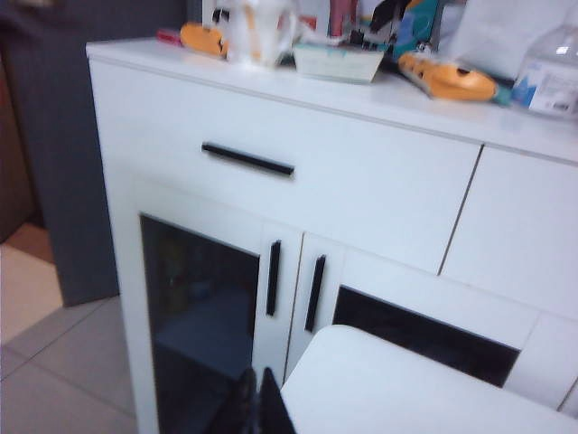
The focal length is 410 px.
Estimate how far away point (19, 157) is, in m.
1.953
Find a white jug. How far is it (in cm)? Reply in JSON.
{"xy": [259, 31], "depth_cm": 59.3}
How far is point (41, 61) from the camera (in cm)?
120.1
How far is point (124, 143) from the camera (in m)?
0.701
